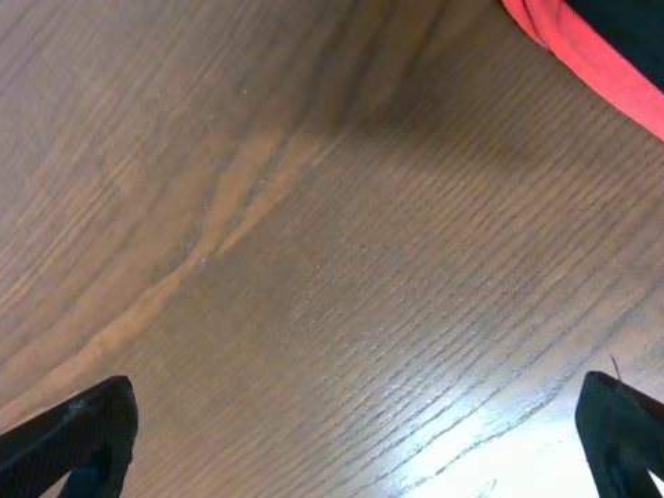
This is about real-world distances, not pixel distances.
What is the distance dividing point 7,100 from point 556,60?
0.340 m

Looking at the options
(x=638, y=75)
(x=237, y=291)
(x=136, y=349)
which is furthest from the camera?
(x=136, y=349)

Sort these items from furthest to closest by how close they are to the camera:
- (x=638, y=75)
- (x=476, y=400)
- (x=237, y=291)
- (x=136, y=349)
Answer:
1. (x=136, y=349)
2. (x=237, y=291)
3. (x=476, y=400)
4. (x=638, y=75)

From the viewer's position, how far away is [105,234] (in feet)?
0.944

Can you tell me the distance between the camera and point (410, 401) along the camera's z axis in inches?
9.08

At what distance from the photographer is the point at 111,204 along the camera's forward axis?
0.286 meters

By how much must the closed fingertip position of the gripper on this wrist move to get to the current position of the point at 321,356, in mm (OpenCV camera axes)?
(-10, 24, 150)

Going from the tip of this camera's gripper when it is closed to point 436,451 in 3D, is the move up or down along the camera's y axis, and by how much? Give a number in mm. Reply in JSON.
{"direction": "down", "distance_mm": 69}

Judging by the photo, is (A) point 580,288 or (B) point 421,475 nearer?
(A) point 580,288

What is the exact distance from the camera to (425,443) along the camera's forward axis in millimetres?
229

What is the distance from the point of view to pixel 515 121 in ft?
0.687

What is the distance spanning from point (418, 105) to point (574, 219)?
0.093 m

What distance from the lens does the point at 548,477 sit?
211 mm

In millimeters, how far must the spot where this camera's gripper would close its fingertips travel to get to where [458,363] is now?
142

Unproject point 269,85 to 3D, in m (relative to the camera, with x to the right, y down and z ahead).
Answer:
(-0.034, -0.091, 0.249)

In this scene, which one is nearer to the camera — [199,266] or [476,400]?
[476,400]

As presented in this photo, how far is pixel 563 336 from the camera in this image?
0.206 m

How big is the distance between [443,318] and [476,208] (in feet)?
0.189

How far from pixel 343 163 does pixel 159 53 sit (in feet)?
0.442

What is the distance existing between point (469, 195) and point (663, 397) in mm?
127

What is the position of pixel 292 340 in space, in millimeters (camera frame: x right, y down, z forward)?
(-21, 51, 250)

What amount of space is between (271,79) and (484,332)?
17.5 centimetres

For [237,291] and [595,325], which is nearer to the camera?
[595,325]

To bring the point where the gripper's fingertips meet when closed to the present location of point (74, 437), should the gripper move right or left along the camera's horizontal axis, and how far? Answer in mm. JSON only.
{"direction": "left", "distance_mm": 49}

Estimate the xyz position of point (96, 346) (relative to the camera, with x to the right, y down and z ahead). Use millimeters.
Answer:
(-151, 62, 294)

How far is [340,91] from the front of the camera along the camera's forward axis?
23.6cm

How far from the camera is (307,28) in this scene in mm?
241
